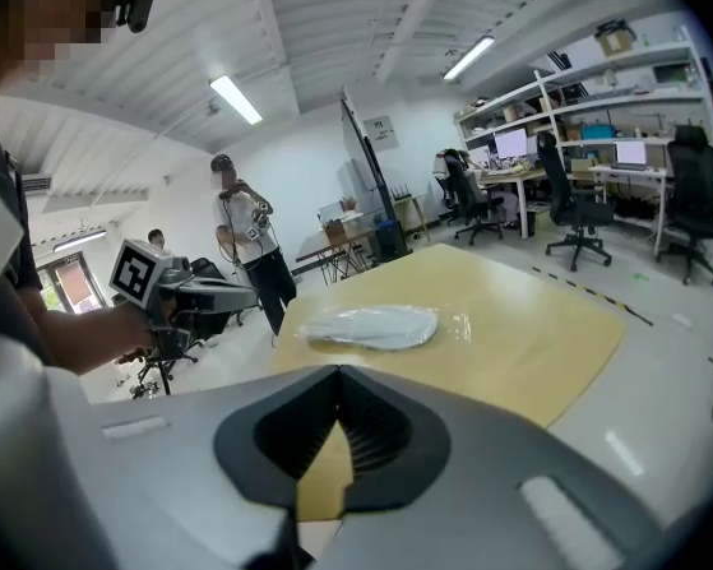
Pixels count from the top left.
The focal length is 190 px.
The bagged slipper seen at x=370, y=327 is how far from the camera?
~0.37 m
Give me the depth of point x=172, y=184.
~2.47 m
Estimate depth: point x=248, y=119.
~1.74 m
